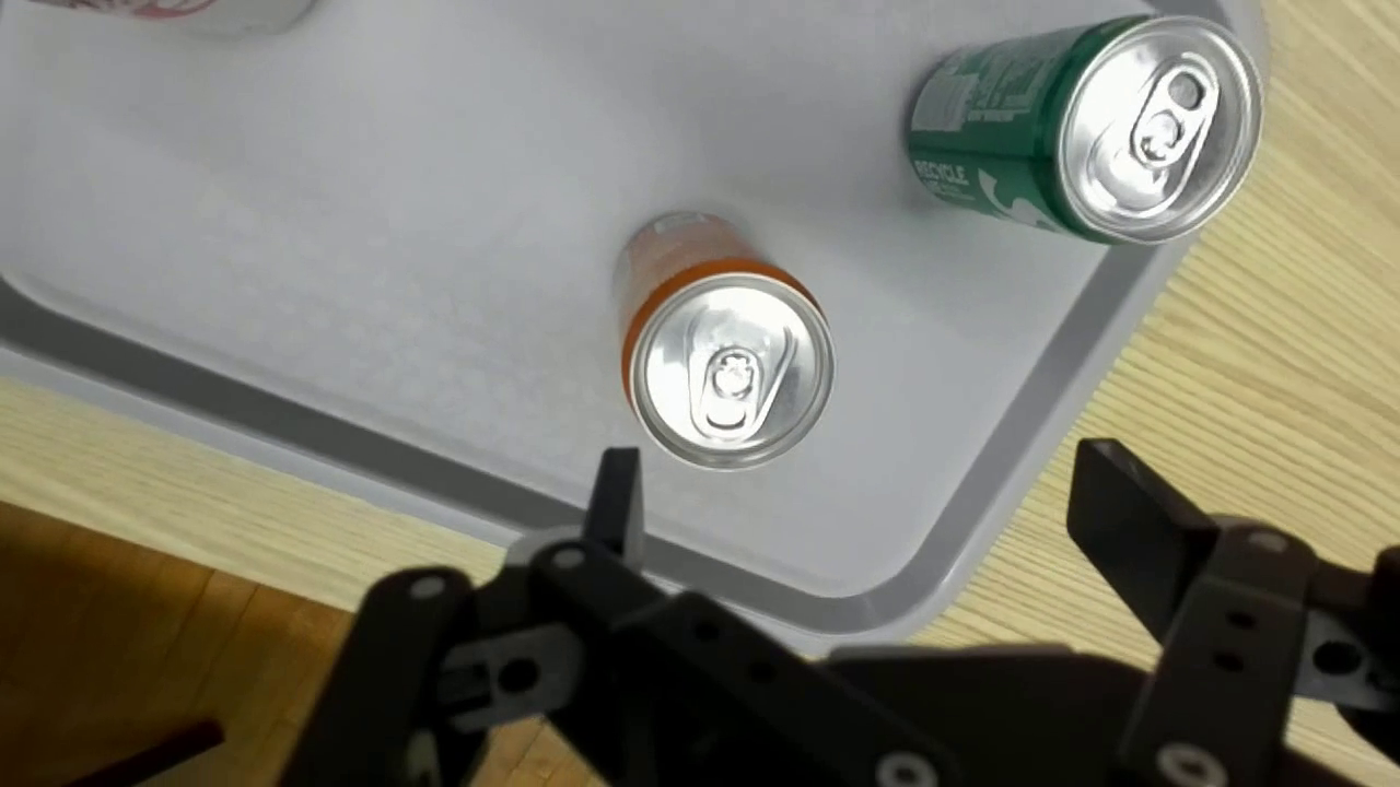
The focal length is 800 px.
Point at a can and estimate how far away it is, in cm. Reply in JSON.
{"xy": [1086, 127], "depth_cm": 19.7}
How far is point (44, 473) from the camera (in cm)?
29.6
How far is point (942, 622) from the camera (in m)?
0.373
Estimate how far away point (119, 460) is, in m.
0.297
